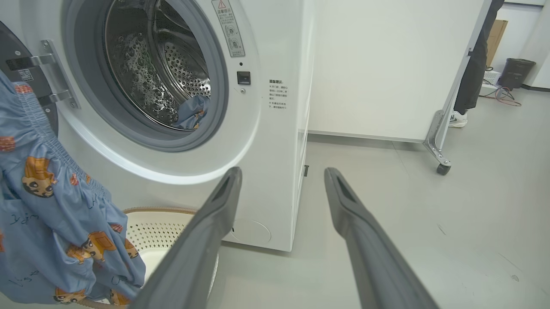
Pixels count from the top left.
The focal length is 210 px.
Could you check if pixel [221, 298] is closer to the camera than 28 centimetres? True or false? False.
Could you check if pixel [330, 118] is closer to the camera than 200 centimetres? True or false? True.
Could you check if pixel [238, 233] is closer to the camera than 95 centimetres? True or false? True.
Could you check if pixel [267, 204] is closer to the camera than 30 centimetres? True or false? False.
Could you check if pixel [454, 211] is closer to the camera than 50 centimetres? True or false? False.
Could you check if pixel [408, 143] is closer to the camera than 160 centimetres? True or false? True.
